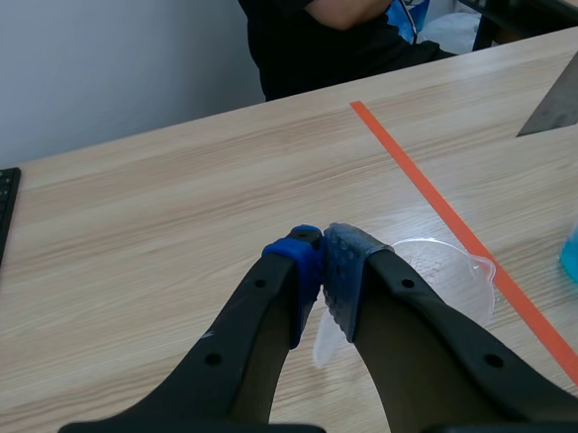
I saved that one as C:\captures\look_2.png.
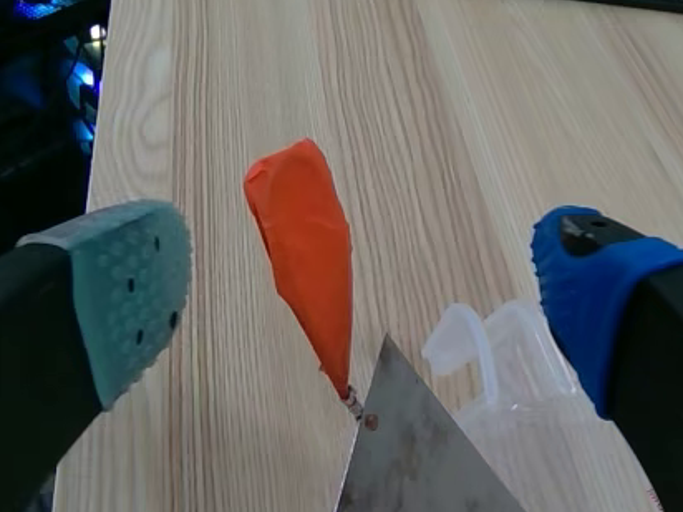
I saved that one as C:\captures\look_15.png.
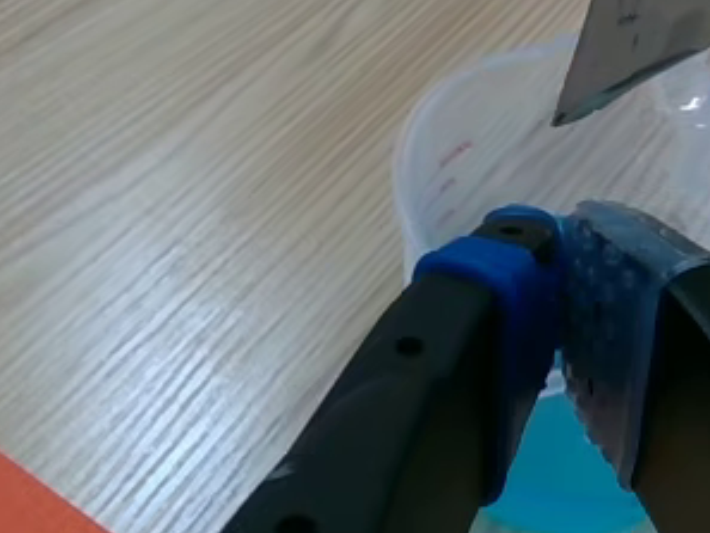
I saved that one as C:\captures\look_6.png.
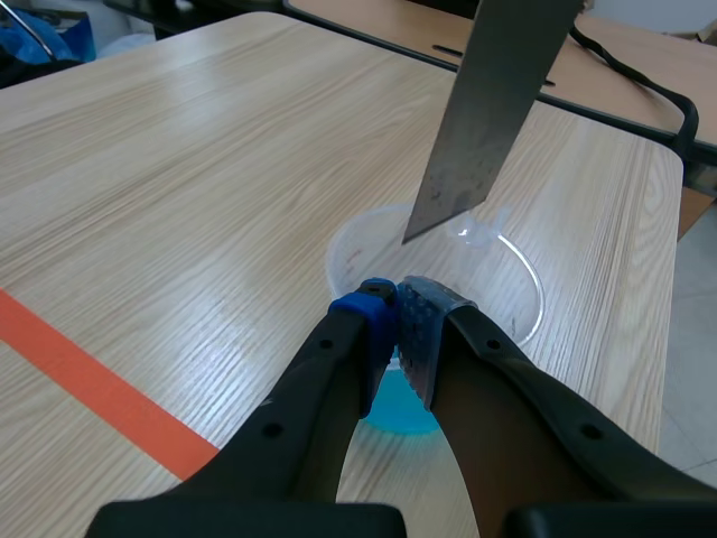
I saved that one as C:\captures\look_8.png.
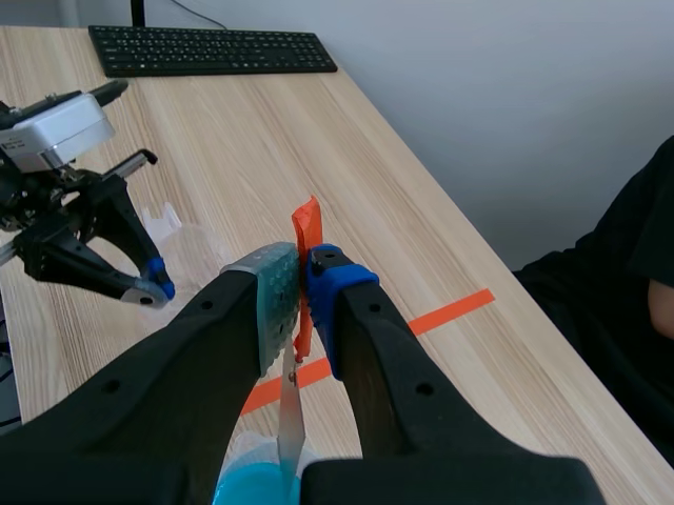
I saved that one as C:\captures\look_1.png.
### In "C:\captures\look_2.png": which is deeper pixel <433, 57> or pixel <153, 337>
pixel <433, 57>

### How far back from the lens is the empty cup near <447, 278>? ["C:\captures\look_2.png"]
around 38 centimeters

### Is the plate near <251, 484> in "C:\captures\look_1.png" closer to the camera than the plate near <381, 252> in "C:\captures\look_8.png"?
no

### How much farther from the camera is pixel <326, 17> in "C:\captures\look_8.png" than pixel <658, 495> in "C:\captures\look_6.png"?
56 centimeters

